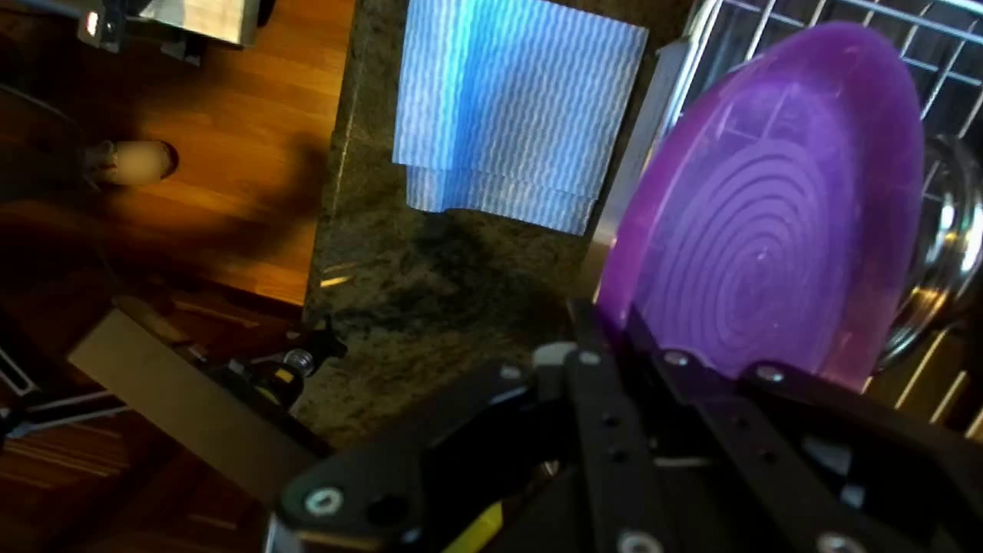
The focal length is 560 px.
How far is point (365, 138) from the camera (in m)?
0.453
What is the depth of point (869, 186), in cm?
21.8
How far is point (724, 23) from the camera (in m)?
0.362
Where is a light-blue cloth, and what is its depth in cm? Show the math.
Location: (517, 77)
Edges: (399, 92), (618, 125)
Size in the image = √((618 − 399)² + (125 − 92)²) = 221 px
Real size ≈ 16.5 cm
Distance from the camera = focal length × real size / size in the image = 560 × 16.5 / 221 = 41.8 cm
